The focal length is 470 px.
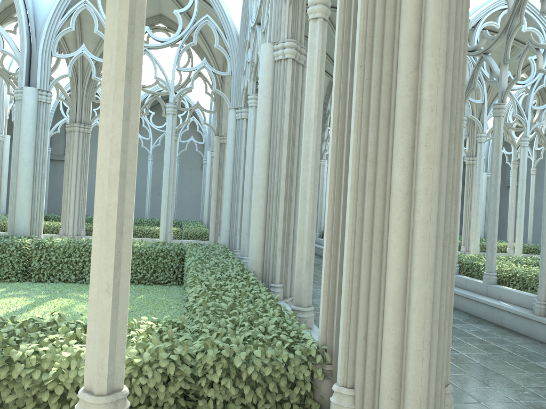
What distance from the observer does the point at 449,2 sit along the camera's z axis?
265cm

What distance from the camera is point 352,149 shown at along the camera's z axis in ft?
9.08

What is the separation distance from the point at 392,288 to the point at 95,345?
1616 mm

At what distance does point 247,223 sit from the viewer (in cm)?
943

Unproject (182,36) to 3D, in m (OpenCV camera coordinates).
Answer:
(-2.07, -3.83, 10.78)

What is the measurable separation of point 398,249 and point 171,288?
747 cm

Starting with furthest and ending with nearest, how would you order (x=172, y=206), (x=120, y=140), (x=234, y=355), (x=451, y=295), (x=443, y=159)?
(x=172, y=206)
(x=234, y=355)
(x=451, y=295)
(x=443, y=159)
(x=120, y=140)

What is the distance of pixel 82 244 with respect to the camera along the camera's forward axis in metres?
9.67

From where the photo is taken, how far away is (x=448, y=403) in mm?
2810

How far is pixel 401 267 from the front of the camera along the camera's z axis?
2602 millimetres

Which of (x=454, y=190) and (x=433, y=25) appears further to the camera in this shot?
(x=454, y=190)

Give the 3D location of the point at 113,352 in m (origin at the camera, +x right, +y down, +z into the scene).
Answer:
(-0.83, 0.78, 2.48)

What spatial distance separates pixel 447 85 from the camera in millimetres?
2649

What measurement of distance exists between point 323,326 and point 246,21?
29.4 ft

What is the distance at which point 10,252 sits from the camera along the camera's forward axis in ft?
30.1

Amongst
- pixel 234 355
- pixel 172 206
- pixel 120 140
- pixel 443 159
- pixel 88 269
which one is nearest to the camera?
pixel 120 140

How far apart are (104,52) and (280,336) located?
2316 mm

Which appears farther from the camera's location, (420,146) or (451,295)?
(451,295)

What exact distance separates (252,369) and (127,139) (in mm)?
1601

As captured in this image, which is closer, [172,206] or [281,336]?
[281,336]

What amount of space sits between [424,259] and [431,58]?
3.55 feet

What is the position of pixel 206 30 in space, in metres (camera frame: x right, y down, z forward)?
(-2.04, -5.30, 14.40)

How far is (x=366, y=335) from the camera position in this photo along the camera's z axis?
2.70 m
